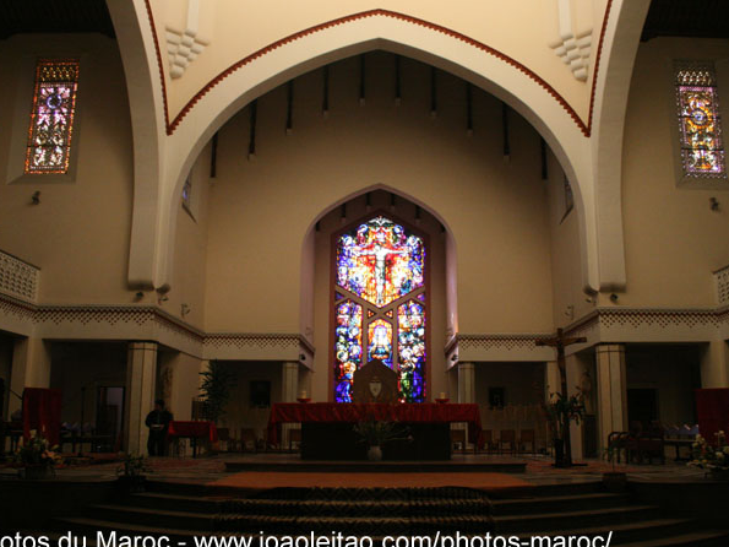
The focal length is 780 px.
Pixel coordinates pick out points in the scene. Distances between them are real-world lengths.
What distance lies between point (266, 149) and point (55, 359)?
23.0ft

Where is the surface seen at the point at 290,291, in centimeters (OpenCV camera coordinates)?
(-178, 43, 1895)

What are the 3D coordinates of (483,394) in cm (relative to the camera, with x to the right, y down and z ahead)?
(302, 306, 1977)

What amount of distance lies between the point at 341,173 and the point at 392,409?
31.2 ft

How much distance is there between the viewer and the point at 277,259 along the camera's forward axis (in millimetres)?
19132

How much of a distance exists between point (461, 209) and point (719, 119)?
244 inches

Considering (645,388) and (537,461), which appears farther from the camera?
(645,388)

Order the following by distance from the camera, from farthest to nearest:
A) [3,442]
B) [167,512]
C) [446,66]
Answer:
1. [446,66]
2. [3,442]
3. [167,512]

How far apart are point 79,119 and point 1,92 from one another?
1.78 metres

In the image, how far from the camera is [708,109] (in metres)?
16.0

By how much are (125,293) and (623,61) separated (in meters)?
10.2

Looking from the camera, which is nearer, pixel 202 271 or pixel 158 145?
pixel 158 145

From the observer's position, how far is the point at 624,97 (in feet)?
47.5

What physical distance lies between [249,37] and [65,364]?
26.8 ft

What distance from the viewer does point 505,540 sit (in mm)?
7150

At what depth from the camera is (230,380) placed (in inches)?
771

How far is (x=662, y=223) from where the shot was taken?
593 inches

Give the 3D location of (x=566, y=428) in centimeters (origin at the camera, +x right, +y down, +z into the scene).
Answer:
(302, 232, 1161)

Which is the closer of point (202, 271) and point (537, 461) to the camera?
point (537, 461)

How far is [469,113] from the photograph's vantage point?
19.4m

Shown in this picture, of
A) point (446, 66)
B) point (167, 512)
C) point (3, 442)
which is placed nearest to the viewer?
point (167, 512)

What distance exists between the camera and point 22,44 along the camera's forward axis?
53.8 ft

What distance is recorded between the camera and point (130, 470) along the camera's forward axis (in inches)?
349
